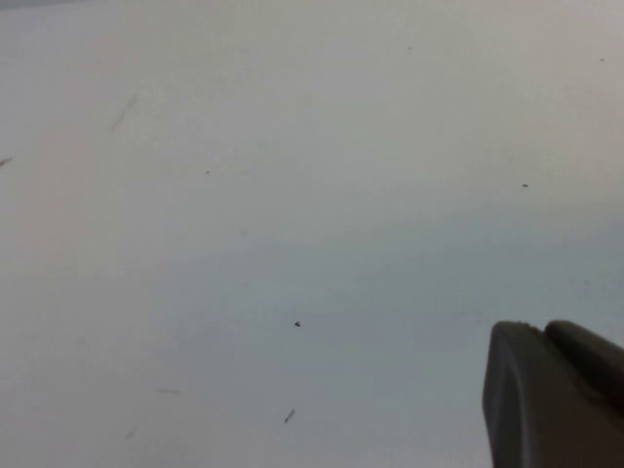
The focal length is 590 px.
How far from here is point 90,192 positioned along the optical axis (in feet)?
1.227

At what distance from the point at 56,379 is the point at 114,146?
7.52 inches

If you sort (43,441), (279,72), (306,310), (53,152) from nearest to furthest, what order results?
(43,441) < (306,310) < (53,152) < (279,72)

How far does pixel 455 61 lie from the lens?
485 mm

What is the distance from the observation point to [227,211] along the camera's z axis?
0.356m

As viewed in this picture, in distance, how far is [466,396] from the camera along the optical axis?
254 millimetres

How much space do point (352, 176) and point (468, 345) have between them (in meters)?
0.143

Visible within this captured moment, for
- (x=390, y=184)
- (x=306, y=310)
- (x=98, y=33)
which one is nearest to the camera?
(x=306, y=310)

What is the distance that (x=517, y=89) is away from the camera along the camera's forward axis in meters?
0.450

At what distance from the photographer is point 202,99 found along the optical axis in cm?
45.0

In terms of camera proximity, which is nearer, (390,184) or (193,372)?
(193,372)

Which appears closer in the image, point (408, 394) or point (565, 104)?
point (408, 394)

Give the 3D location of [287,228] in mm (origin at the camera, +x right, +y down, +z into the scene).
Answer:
(-12, -11, 341)

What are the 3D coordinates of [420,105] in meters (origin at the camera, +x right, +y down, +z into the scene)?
(0.082, -0.104, 0.434)

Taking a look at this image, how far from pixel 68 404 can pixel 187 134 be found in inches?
8.55

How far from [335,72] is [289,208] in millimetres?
168

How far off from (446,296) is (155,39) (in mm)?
369

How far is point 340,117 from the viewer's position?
0.426m

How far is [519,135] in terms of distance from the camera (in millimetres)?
403

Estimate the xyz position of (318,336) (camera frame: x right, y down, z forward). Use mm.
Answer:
(5, 43, 282)

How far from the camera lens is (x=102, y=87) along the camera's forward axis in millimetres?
468

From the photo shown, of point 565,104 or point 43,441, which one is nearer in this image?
point 43,441

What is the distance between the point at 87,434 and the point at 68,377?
3.3 cm
